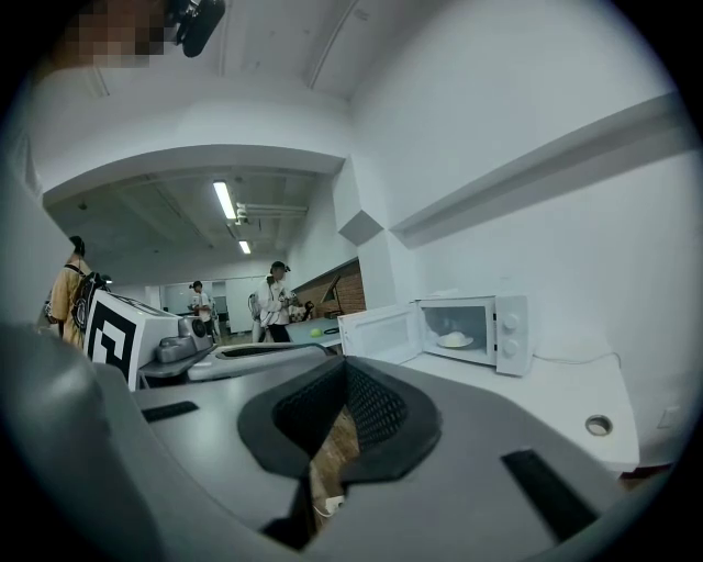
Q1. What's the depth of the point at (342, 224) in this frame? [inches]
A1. approx. 52.7 inches

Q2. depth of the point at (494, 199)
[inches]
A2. approx. 24.0 inches

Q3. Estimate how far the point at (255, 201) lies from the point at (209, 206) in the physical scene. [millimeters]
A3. approx. 1237 millimeters

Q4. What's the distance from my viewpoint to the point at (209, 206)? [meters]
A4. approx. 2.993 meters

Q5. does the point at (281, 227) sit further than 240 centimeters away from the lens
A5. yep

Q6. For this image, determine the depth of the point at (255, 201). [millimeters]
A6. approx. 3110 millimeters

